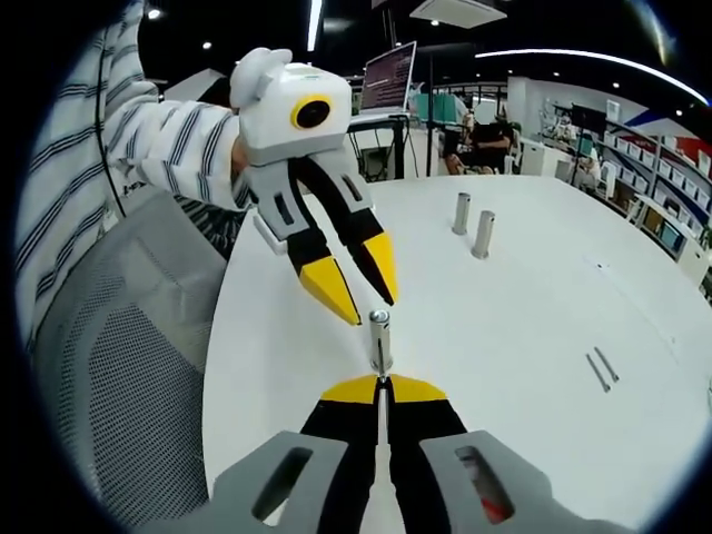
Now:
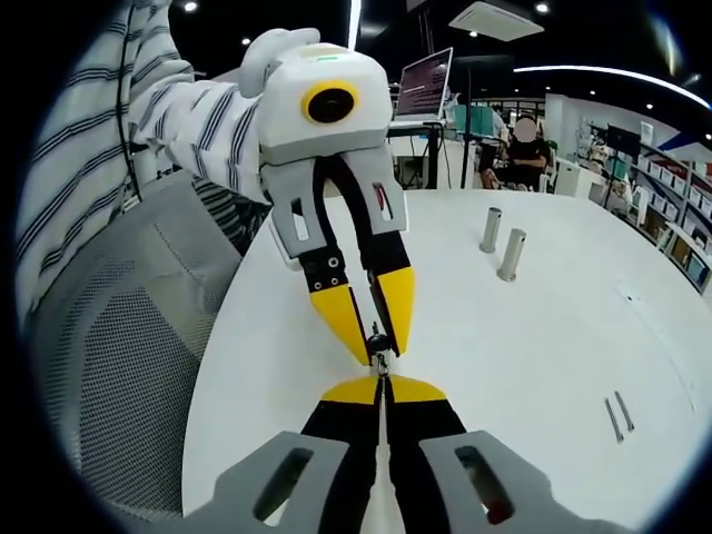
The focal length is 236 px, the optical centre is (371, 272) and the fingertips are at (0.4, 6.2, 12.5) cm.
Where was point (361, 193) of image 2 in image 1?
[332, 183]
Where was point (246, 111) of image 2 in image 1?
[215, 127]
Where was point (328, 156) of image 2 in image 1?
[300, 157]
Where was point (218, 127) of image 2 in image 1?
[187, 143]
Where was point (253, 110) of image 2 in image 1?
[222, 125]
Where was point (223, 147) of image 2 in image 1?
[193, 161]
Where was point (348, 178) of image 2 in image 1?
[319, 173]
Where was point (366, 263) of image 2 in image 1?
[345, 240]
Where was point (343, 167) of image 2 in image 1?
[313, 165]
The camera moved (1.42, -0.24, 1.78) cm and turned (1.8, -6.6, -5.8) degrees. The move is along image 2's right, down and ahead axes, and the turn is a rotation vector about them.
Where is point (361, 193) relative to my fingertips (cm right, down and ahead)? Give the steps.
In image 1: (332, 183)
Lens distortion: small
With the camera's turn undone = (332, 183) rotated by (-1.8, 6.6, 5.8) degrees = (368, 190)
Parallax in x = 368 - 361 = 7 px, too small to triangulate
Depth by eye ≈ 13.1 cm
Right of the camera ≈ -0.6 cm
Down from the camera ≈ -4.6 cm
From the fingertips = (right, down, depth) - fingertips = (-0.6, -4.6, 13.1) - (0.4, 6.2, 12.5) = (-1.0, -10.8, 0.6) cm
Would closing now pinch that exact spot? no
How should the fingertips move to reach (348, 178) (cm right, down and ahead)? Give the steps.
In image 1: (319, 173)
Lens distortion: small
With the camera's turn undone = (319, 173) rotated by (-1.8, 6.6, 5.8) degrees = (357, 180)
Parallax in x = 357 - 348 = 9 px, too small to triangulate
Depth by eye ≈ 13.6 cm
Right of the camera ≈ -1.4 cm
Down from the camera ≈ -5.7 cm
From the fingertips = (right, down, depth) - fingertips = (-1.4, -5.7, 13.6) - (0.4, 6.2, 12.5) = (-1.8, -11.9, 1.1) cm
Would closing now pinch that exact spot? no
